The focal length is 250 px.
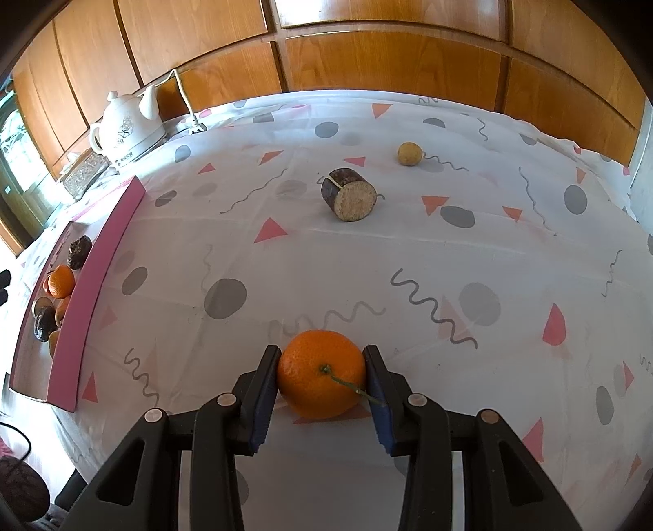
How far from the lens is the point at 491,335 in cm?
12.2

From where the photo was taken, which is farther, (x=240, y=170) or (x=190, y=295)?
(x=240, y=170)

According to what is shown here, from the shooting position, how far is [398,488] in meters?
0.08

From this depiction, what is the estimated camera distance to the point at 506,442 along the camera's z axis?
0.05 metres

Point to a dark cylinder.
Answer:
(348, 194)

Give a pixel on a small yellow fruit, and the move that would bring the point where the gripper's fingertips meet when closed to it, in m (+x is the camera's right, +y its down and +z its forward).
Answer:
(409,153), offset (0.088, -0.168, 0.086)

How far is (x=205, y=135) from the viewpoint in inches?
11.64

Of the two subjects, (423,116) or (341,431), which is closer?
(341,431)

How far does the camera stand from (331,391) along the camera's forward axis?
9.2cm

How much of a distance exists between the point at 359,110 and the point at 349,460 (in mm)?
348

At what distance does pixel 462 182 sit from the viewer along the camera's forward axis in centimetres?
20.5

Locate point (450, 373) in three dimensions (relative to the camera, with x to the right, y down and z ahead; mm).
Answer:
(68, 46, 114)

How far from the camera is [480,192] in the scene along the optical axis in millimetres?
195

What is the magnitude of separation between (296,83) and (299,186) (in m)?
0.30

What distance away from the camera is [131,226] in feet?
0.74

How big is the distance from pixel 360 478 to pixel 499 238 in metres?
0.19

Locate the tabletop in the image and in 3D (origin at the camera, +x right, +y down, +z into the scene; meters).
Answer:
(408, 266), at (0.057, -0.013, 0.157)

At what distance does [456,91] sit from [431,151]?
0.653ft

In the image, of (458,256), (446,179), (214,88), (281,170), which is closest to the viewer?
(458,256)

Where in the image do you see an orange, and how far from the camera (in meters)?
[321, 375], 0.094 meters

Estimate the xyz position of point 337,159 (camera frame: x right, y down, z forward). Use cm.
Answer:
(1.7, -13.3, 24.2)
